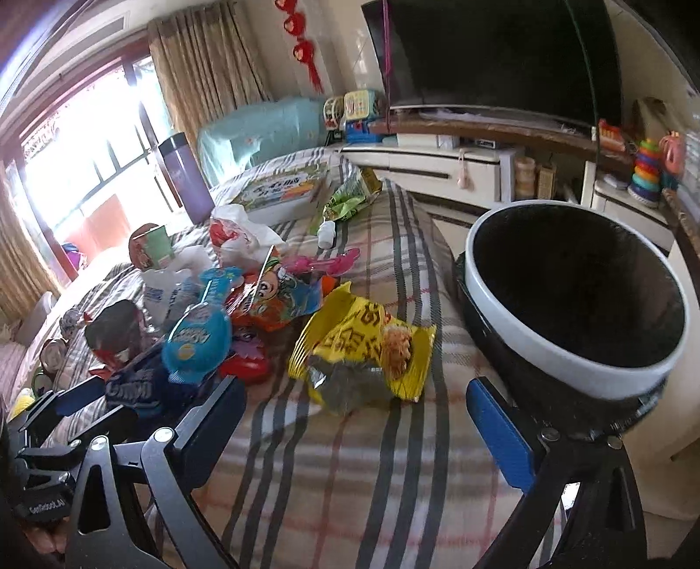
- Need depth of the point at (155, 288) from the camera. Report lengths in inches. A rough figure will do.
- Approximately 7 in.
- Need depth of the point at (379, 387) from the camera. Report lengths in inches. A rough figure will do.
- Approximately 5 in.
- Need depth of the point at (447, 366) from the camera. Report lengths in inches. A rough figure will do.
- Approximately 5 in.
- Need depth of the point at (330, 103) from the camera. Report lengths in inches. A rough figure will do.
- Approximately 51 in.
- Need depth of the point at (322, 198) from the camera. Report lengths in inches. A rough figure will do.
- Approximately 14 in.
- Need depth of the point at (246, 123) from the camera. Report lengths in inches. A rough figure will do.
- Approximately 55 in.
